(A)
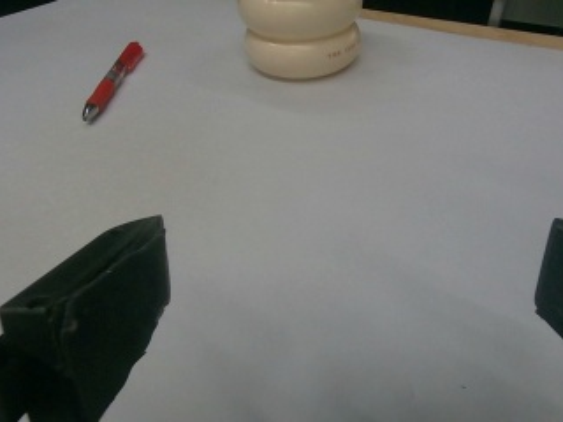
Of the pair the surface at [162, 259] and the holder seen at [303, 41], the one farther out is the holder seen at [303, 41].
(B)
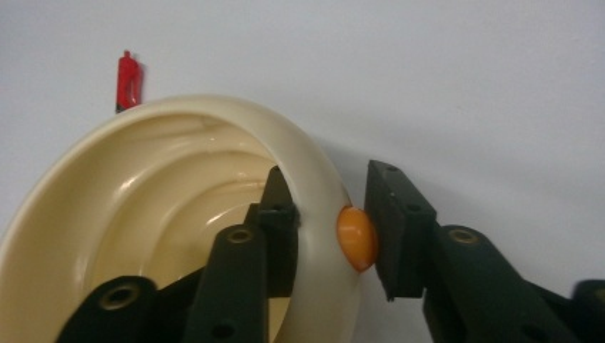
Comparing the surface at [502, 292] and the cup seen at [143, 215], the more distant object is the cup seen at [143, 215].
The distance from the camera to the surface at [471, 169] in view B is 166 millimetres.
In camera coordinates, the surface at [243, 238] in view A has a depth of 196 millimetres.
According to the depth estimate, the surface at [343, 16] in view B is 223 millimetres from the camera.
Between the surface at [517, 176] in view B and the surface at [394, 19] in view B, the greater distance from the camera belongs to the surface at [394, 19] in view B.
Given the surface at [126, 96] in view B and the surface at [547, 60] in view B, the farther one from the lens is the surface at [126, 96] in view B.
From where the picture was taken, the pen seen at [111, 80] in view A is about 329 millimetres away.
